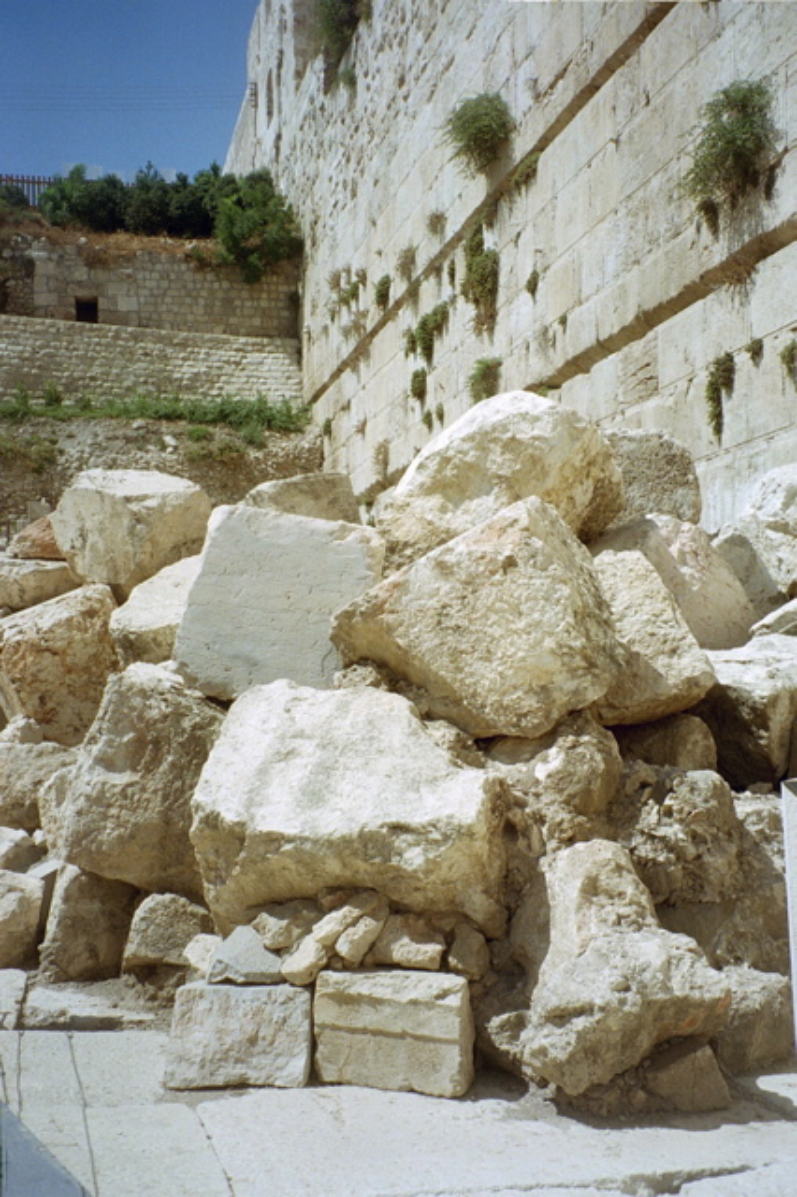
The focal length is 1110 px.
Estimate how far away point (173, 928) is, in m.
3.67
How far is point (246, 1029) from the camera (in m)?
2.91
